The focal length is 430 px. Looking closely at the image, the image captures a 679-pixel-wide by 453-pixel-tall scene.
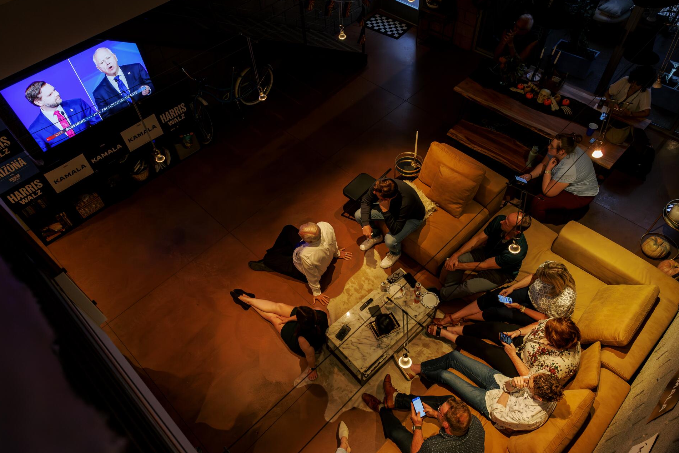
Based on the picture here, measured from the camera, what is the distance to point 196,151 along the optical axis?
6200 millimetres

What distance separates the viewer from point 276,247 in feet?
16.5

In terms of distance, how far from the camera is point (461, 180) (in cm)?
461

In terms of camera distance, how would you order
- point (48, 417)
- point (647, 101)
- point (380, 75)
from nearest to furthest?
point (48, 417) < point (647, 101) < point (380, 75)

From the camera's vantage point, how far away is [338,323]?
163 inches

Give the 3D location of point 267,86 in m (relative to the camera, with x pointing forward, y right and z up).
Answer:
(6.76, -1.13, 2.19)

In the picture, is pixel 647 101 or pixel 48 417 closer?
pixel 48 417

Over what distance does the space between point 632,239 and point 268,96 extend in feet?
17.8

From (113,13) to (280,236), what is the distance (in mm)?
2679

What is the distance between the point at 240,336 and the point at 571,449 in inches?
123

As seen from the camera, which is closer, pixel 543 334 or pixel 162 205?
pixel 543 334

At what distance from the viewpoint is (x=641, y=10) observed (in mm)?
5500

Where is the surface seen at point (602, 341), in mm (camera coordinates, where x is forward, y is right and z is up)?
(3603, 2183, -955)

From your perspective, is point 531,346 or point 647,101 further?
point 647,101

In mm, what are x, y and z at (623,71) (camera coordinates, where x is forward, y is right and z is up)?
(6145, 4025, 2192)

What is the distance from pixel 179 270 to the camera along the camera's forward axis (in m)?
5.08

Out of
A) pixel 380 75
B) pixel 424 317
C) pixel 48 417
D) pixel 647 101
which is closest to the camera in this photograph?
pixel 48 417

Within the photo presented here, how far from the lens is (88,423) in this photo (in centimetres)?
100

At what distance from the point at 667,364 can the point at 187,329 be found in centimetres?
419

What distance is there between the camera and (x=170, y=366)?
4400 millimetres

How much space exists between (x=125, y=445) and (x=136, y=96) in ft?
17.2

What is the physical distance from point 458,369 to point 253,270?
252 centimetres

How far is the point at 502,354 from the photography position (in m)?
3.76
